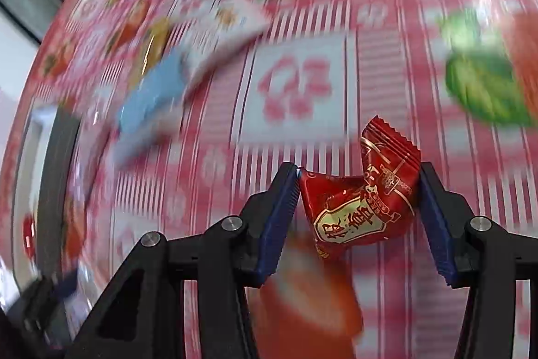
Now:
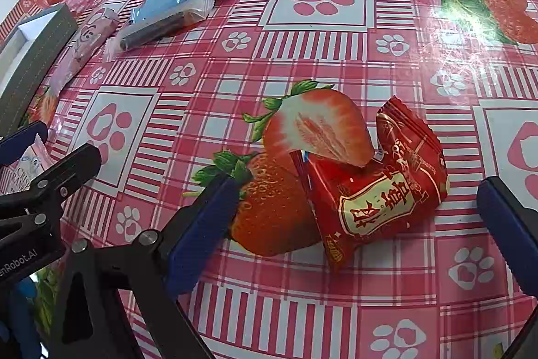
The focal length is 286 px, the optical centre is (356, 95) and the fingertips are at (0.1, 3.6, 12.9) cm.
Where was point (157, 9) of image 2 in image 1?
[132, 125]
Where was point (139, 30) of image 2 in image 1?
[124, 151]
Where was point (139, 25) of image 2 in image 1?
[123, 145]
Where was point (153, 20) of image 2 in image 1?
[132, 140]
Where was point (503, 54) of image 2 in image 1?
[524, 153]
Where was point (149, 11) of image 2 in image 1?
[127, 128]
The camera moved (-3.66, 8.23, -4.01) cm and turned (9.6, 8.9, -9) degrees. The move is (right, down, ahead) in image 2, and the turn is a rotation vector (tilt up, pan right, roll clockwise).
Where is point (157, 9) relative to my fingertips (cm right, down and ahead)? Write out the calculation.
Same point in image 1: (132, 125)
Lens distortion: too large to triangulate
Depth by eye ≈ 17.5 cm
Right of the camera ≈ -15.4 cm
Down from the camera ≈ -6.7 cm
Offset = (right, down, depth) − fingertips = (-15.4, -6.7, 17.5) − (0.1, 3.6, 12.9) = (-15.5, -10.3, 4.6) cm
Would closing now pinch that exact spot? no
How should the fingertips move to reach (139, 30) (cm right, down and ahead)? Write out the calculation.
Same point in image 1: (124, 151)
Lens distortion: too large to triangulate
Depth by eye ≈ 16.0 cm
Right of the camera ≈ -15.8 cm
Down from the camera ≈ -4.8 cm
Offset = (right, down, depth) − fingertips = (-15.8, -4.8, 16.0) − (0.1, 3.6, 12.9) = (-15.9, -8.4, 3.1) cm
Would closing now pinch that exact spot? no
